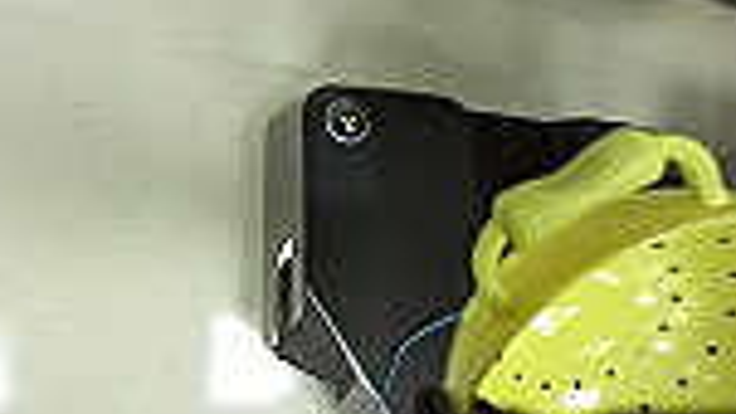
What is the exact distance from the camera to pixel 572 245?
0.142 meters

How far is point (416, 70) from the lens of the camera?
93.8cm

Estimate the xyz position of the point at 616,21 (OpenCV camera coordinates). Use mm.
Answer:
(655, -489, 1177)

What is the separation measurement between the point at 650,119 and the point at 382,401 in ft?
3.582

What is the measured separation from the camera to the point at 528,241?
0.144m

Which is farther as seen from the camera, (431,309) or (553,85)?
(553,85)

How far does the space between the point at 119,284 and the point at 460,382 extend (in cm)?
67.8

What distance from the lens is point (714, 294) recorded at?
151 mm

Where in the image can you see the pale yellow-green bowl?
(640, 314)

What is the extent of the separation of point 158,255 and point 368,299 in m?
0.410

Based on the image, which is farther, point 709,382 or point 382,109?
point 382,109

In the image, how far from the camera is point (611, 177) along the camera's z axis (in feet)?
0.443

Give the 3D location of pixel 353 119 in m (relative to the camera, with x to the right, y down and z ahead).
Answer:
(-0.017, -0.104, 0.527)

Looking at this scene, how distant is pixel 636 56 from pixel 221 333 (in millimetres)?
1215

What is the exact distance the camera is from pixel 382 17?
93.2 centimetres

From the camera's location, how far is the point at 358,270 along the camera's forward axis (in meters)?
0.475

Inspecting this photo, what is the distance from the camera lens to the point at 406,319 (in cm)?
47.3

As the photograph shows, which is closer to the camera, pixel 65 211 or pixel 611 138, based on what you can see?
pixel 611 138
